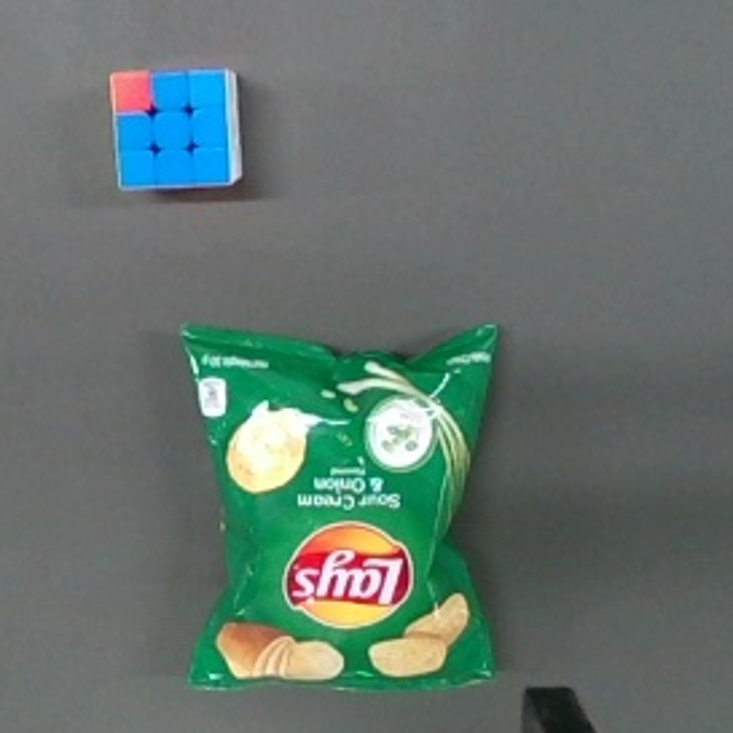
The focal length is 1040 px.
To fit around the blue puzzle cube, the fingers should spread 2.3 in.
